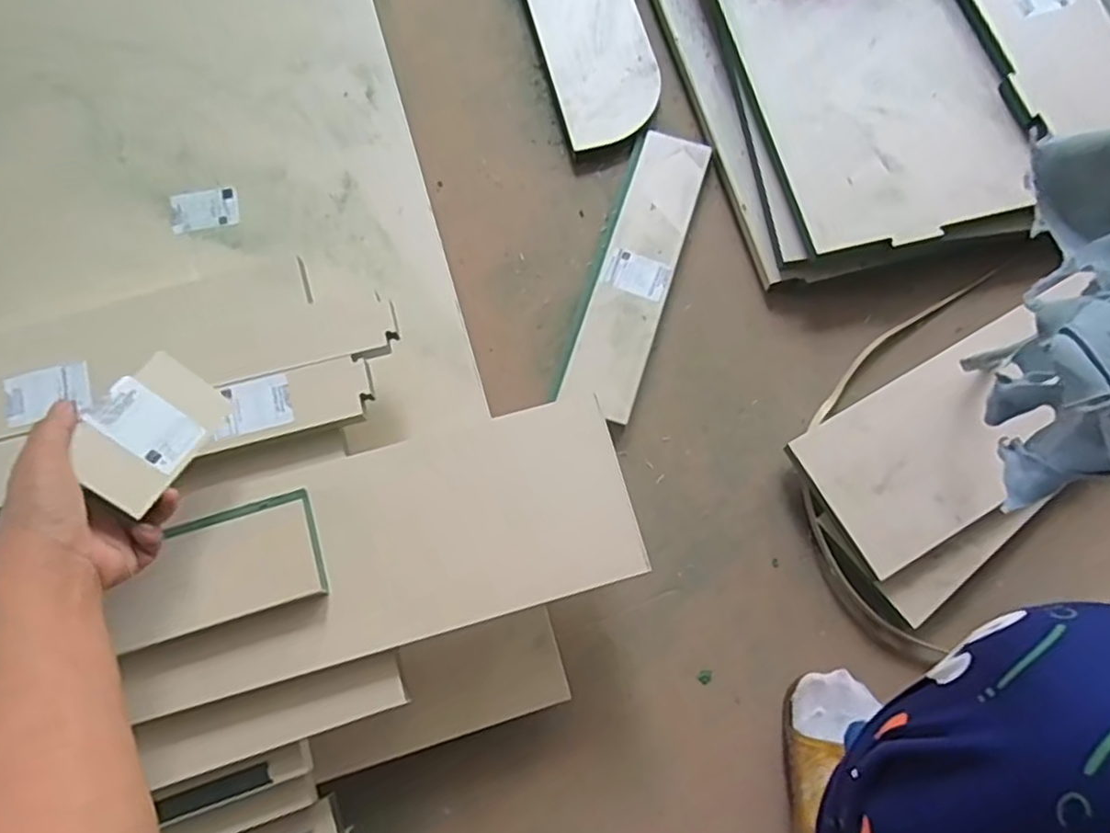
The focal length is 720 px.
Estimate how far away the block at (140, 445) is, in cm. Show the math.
Edges: (193, 373), (88, 491)
True span ~ 10.0 cm
Span in pixels = sqrt((193 - 88)**2 + (491 - 373)**2) = 158 px
Distance = focal length * true span / span in pixels = 720 * 10.0 / 158 = 45.6 cm
